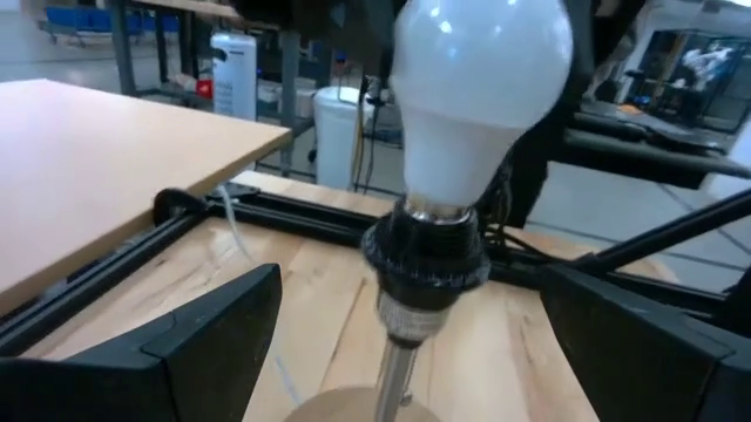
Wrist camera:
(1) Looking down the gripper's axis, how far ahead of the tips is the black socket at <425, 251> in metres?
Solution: roughly 0.034 metres
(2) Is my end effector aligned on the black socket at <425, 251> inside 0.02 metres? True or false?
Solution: true
